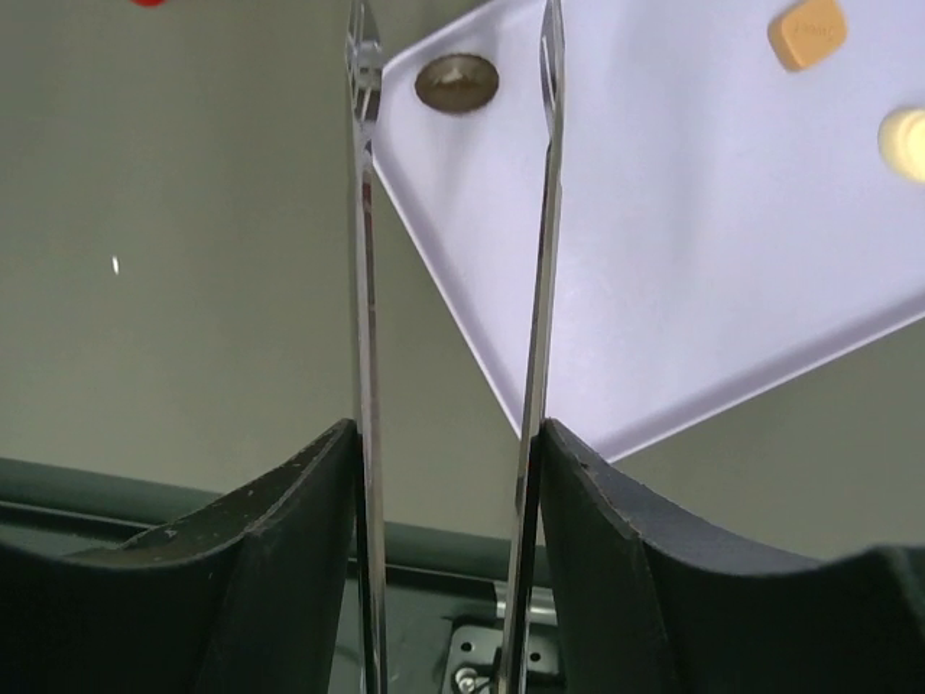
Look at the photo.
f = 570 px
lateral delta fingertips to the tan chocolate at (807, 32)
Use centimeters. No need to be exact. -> 16 cm to the right.
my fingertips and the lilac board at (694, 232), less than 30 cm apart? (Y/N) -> Y
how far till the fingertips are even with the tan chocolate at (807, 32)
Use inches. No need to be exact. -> Around 7 in to go.
